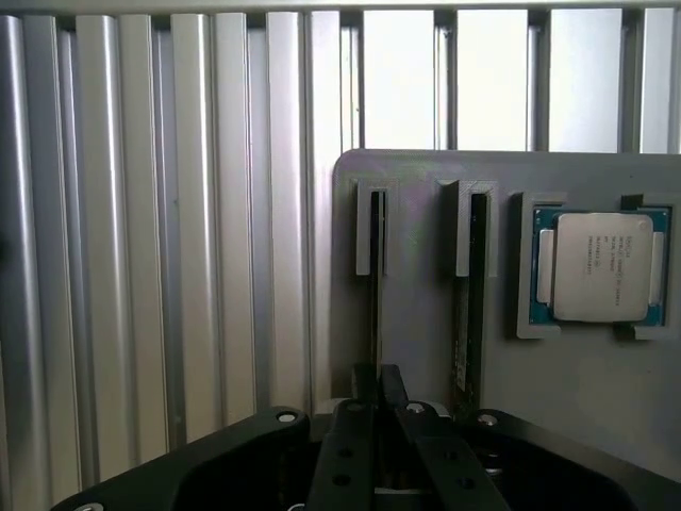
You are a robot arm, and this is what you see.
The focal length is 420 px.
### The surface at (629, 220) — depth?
Roughly 15.8 cm

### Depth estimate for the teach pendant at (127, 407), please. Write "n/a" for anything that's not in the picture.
n/a

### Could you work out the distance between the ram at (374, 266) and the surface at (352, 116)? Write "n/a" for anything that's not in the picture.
Roughly 6.8 cm

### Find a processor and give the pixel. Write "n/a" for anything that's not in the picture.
(593, 266)

